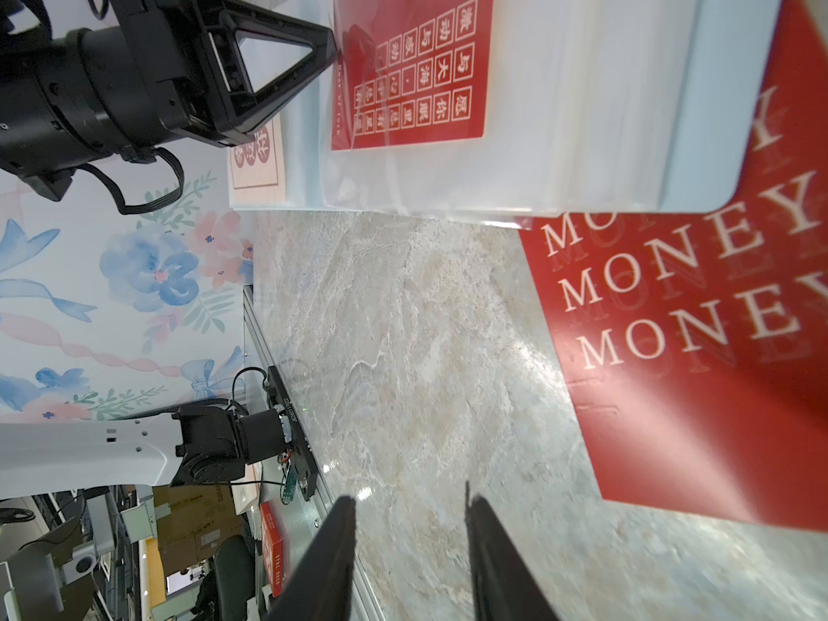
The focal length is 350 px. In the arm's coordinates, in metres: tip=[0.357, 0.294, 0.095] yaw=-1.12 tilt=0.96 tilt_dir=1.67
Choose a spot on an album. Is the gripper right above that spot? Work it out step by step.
Album: pixel (709, 136)
Spot straight below the gripper: (582, 425)
Gap right in the picture ≈ 0.032 m
Gap up in the picture ≈ 0.096 m
Picture right, in the arm's axes = (cos(yaw), sin(yaw)) = (cos(-1.12), sin(-1.12)) = (0.436, -0.900)
Picture up, in the arm's axes = (-sin(yaw), cos(yaw)) = (0.900, 0.436)
Move = gap right × picture right + gap up × picture up = 0.032 × (0.436, -0.900) + 0.096 × (0.900, 0.436) = (0.100, 0.013) m
Target = tip + move = (0.357, 0.294) + (0.100, 0.013) = (0.457, 0.307) m
Distance to move = √(0.100² + 0.013²) = 0.101 m
Lined up (within 0.02 m)? 0.101 ≥ 0.02, so no
